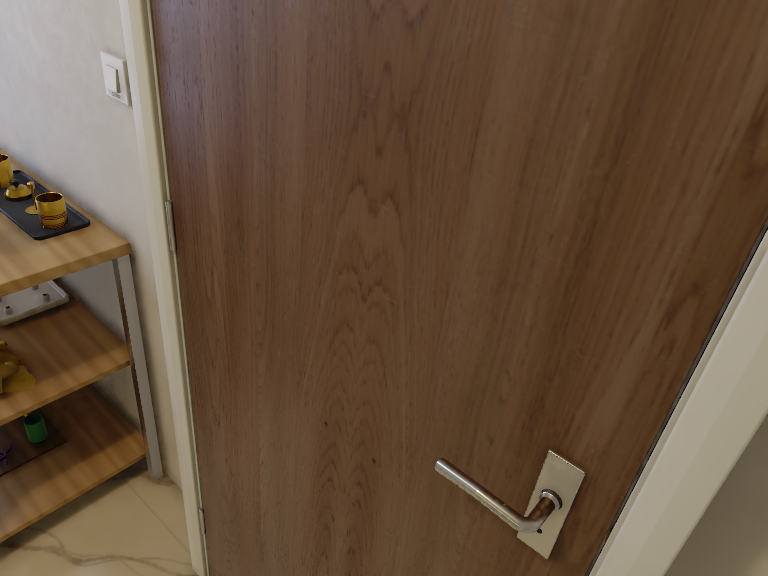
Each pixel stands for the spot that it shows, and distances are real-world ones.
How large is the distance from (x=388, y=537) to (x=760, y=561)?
48.4 centimetres

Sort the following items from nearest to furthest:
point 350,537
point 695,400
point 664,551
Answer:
1. point 695,400
2. point 664,551
3. point 350,537

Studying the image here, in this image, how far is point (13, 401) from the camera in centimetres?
139.9

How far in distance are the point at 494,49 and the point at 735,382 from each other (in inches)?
12.94

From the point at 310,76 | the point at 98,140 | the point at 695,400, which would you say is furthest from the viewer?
the point at 98,140

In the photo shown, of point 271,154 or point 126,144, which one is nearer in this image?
point 271,154

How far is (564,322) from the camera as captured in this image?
55.0cm

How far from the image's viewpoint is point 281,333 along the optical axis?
34.88 inches

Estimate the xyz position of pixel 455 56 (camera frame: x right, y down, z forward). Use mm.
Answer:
(64, -206, 526)

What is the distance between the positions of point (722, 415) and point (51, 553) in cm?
171.0

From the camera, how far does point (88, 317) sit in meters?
1.69

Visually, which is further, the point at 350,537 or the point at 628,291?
the point at 350,537

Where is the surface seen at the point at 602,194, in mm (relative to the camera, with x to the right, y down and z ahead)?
(179, -76, 482)

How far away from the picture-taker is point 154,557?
1.59 metres

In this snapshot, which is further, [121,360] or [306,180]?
[121,360]

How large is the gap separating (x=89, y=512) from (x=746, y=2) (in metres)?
1.88

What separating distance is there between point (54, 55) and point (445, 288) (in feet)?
3.76

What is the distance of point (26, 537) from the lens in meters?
1.60

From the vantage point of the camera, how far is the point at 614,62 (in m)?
0.44

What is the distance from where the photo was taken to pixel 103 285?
159.6 centimetres

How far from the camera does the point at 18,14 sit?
1337mm

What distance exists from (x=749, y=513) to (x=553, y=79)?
0.49 metres

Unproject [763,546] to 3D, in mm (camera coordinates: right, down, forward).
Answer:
(393, 268, 611)
